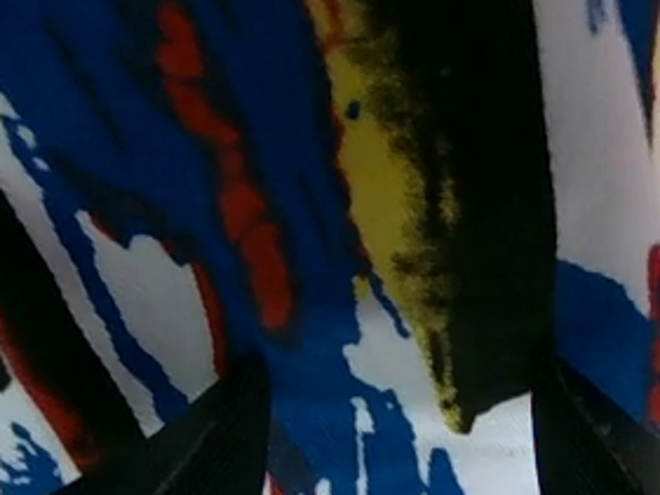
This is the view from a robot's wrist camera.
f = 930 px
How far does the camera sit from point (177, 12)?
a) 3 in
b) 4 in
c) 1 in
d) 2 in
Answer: b
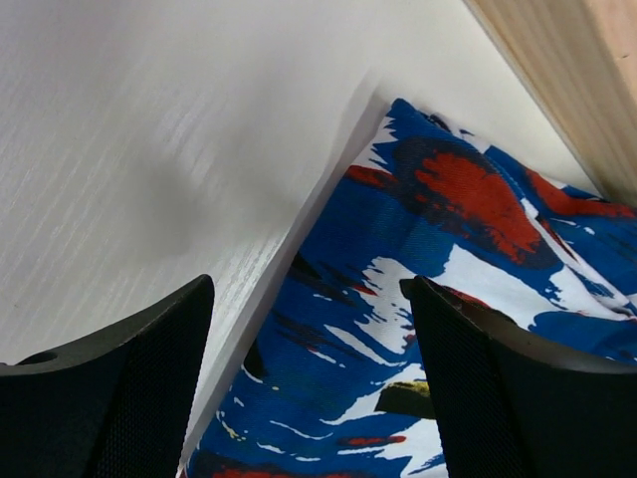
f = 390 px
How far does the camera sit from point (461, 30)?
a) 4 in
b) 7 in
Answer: b
